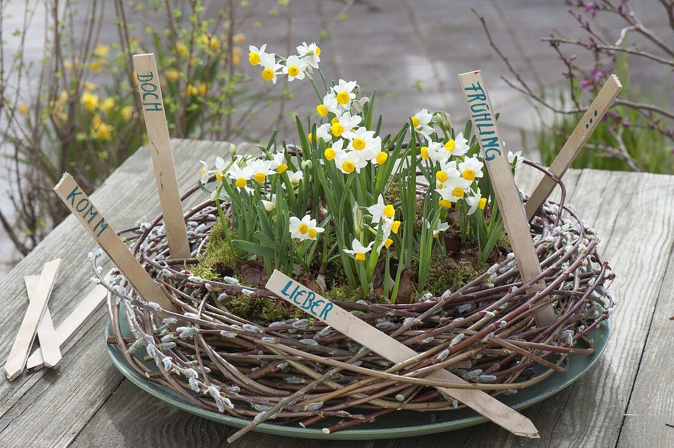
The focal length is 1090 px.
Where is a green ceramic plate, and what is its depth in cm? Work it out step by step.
Location: (392, 420)
Opposite edges: (129, 379), (594, 362)
Span in the image = √((594 − 129)² + (379 − 362)²) = 465 px
Actual span ≈ 37.8 cm
Distance = focal length × actual span / span in the image = 1090 × 37.8 / 465 = 88.6 cm
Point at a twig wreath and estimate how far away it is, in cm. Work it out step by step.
Location: (361, 262)
Opposite edges: (102, 282), (603, 262)
Span in the image = √((603 − 102)² + (282 − 262)²) = 501 px
Actual span ≈ 42.3 cm
Distance = focal length × actual span / span in the image = 1090 × 42.3 / 501 = 92.0 cm
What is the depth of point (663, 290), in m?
1.120
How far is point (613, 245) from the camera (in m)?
1.216
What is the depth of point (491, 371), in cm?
87.8
